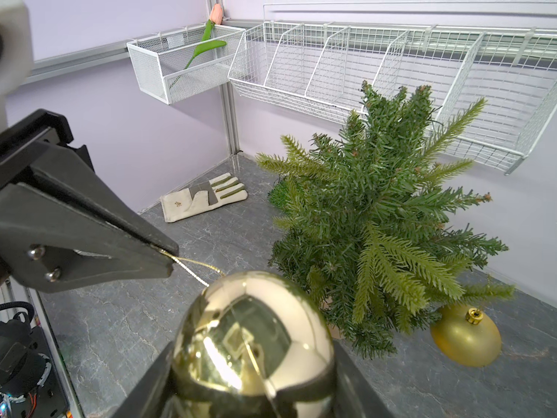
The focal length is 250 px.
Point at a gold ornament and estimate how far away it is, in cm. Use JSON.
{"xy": [465, 332], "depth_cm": 25.0}
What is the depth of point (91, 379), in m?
0.452
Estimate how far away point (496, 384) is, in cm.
40.0
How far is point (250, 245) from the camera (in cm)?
64.3
